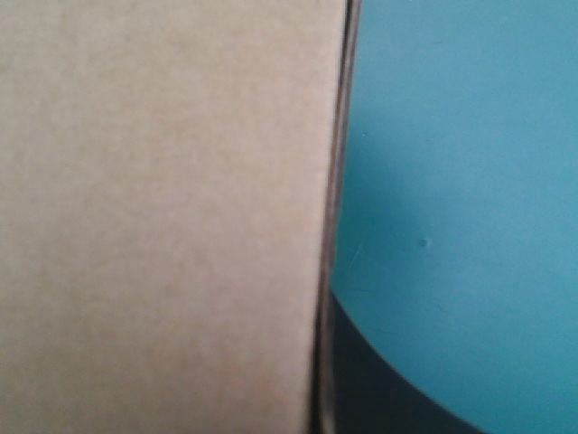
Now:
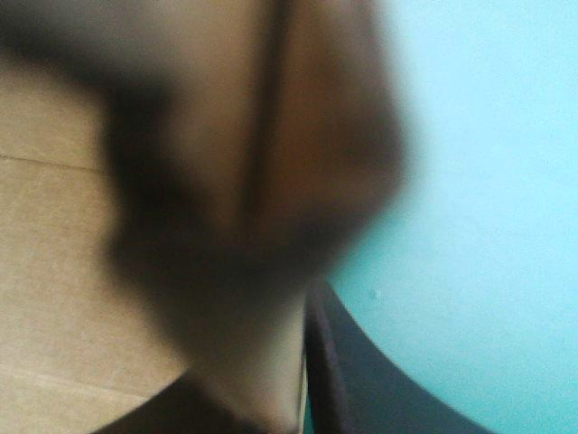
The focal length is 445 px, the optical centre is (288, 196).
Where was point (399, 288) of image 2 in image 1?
[451, 237]
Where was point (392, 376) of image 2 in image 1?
on the gripper
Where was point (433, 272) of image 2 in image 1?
[484, 220]
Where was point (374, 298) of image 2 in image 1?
[426, 247]
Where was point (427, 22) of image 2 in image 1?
out of view
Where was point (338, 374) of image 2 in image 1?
on the gripper
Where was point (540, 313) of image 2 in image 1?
out of view
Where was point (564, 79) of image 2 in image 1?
out of view
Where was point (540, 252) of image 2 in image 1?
out of view
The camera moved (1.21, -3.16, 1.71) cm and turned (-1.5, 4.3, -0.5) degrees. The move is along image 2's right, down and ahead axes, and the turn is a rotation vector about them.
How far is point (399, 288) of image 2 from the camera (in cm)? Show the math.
Match in image 1: (451, 237)
Lens distortion: small
With the camera's turn undone = (451, 237) rotated by (1.5, -4.3, 0.5) degrees = (413, 226)
Shift in y = 226 - 288 = -62 px
Pixels from centre = 226 - 196 = 30 px
Depth = (focal length × move down - pixels from centre × move ahead) / shift = (445 × (-3.16) - 30 × 1.71) / (-62) = (-1406.2 - 51.3) / (-62) = -1457.5 / (-62) = 23.5 cm
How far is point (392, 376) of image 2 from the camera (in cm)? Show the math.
Match in image 1: it moves with the camera, so can't triangulate
Estimated depth ≈ 7.6 cm
